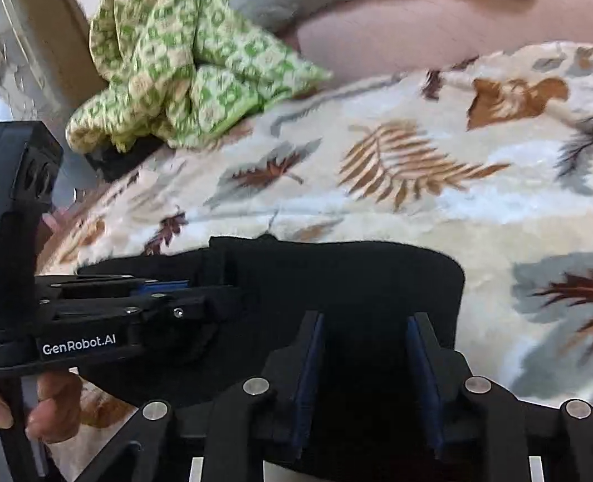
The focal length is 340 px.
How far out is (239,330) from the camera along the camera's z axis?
175 mm

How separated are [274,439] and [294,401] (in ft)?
0.037

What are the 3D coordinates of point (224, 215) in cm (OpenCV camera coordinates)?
(-8.0, -2.7, 36.9)

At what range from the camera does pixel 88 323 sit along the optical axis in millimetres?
116

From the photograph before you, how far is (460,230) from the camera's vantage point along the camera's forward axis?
213 mm

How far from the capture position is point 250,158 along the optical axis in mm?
465

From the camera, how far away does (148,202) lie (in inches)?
20.83

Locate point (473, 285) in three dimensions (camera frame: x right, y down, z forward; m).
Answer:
(0.102, 0.027, 0.179)

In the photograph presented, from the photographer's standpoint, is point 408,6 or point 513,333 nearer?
point 513,333

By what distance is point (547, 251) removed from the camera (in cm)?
16.6

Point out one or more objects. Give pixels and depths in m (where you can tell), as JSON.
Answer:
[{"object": "green patterned cloth", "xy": [187, 62], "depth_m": 0.553}, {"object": "pants", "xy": [354, 279]}]

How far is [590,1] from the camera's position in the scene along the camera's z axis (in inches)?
10.94

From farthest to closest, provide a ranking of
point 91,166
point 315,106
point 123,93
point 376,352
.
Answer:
1. point 91,166
2. point 123,93
3. point 315,106
4. point 376,352

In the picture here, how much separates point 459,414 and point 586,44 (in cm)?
56.0

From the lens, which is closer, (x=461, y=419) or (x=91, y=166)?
(x=461, y=419)

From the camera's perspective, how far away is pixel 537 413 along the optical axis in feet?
0.194

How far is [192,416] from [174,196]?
17.59 inches

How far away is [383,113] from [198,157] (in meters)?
0.318
